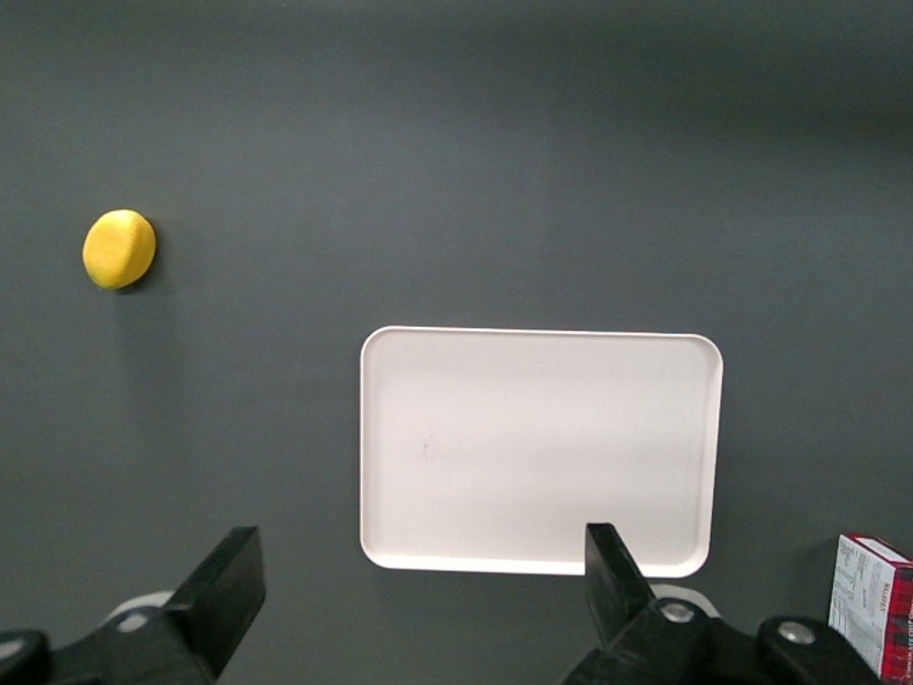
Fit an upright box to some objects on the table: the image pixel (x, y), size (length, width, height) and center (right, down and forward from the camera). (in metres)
1. yellow round object: [119, 247]; [0.083, 0.063, 0.026]; [-0.351, -0.098, 0.583] m

